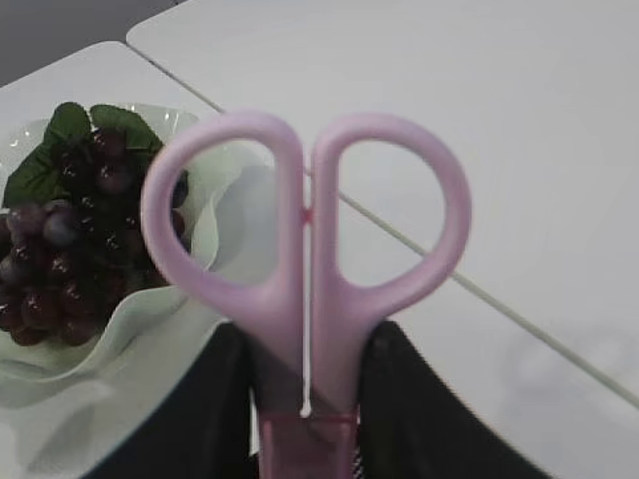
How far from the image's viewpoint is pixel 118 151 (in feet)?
1.162

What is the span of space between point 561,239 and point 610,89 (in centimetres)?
14.3

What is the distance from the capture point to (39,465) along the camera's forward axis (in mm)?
311

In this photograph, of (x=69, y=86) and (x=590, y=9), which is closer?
(x=590, y=9)

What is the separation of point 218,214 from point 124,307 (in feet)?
0.445

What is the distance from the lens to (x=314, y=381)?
0.374 feet

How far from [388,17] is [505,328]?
354 mm

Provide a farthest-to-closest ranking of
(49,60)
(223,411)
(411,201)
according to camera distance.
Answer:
(49,60) → (411,201) → (223,411)

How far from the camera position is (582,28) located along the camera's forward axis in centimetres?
48.5

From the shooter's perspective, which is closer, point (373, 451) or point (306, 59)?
point (373, 451)

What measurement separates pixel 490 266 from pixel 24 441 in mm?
246

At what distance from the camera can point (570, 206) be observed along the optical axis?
355 mm

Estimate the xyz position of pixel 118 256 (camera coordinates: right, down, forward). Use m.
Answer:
(-0.101, 0.009, 0.328)

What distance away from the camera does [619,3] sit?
1.643 feet

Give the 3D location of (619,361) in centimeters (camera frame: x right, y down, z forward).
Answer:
(12.7, 5.1, 28.3)

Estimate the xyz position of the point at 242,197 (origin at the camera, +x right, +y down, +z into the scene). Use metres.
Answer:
(-0.051, -0.028, 0.425)

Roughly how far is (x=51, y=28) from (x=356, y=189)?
786 millimetres

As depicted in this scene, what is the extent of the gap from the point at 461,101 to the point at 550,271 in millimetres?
167

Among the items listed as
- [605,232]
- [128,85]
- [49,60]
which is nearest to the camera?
[605,232]

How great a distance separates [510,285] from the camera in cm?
32.5

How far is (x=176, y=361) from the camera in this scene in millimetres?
337

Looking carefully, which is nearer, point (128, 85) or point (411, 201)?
point (411, 201)

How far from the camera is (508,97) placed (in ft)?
1.446
